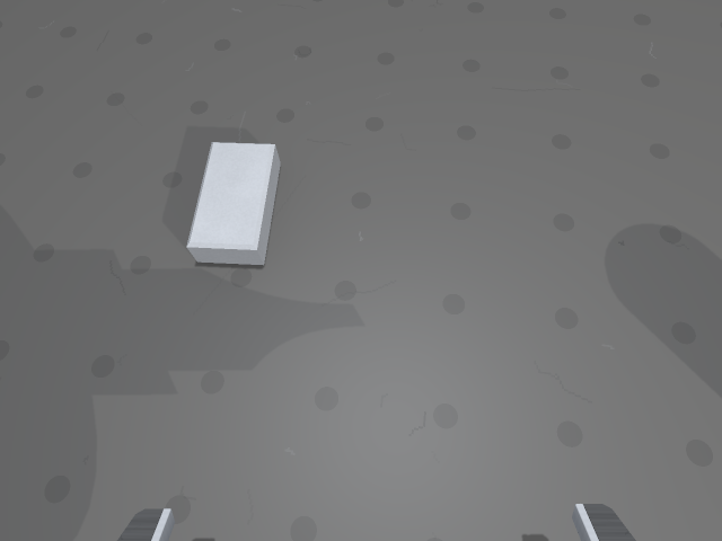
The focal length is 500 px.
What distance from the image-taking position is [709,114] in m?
0.185

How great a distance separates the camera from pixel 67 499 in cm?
13.5

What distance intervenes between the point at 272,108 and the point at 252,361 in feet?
0.325

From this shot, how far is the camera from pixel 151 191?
0.581 feet

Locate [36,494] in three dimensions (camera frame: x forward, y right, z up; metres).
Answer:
(0.135, -0.088, -0.061)

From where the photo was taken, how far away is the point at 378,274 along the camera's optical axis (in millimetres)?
161

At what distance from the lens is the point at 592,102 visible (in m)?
0.189

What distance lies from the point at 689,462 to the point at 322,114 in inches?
6.38

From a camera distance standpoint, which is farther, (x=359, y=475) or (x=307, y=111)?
(x=307, y=111)

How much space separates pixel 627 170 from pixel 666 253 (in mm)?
33

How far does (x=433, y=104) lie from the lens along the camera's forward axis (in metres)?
0.190

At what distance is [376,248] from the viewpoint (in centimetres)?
16.5

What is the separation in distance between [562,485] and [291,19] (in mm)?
201

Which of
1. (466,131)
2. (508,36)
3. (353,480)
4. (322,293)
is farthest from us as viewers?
(508,36)

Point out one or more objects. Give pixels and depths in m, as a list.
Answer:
- block (235, 204): 0.158 m

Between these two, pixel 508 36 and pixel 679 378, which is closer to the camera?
pixel 679 378

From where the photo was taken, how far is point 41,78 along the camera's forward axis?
20.2 centimetres

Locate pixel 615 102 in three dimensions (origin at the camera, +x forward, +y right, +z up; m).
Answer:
(0.188, 0.096, 0.064)
